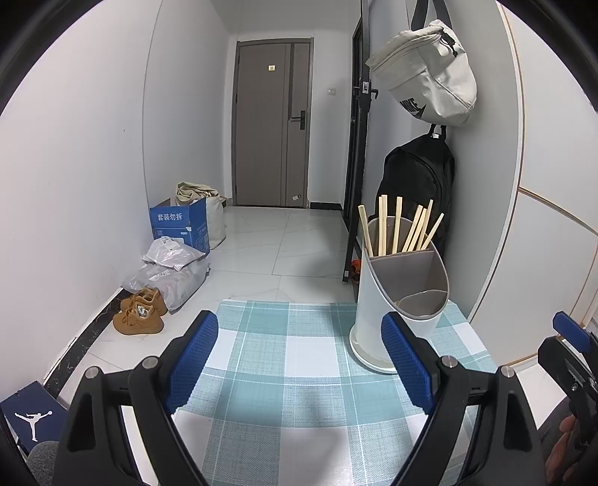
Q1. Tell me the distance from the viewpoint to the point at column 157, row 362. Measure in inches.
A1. 2.5 in from the camera.

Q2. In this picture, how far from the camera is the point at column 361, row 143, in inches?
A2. 35.0 in from the camera.

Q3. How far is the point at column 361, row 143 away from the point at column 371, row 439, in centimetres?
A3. Somewhere around 100.3 cm.

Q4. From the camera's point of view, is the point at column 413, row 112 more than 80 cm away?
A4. Nope.

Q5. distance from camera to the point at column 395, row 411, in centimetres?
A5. I'd estimate 20.6 cm.

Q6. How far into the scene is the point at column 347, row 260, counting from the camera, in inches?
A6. Depth: 46.8 in.

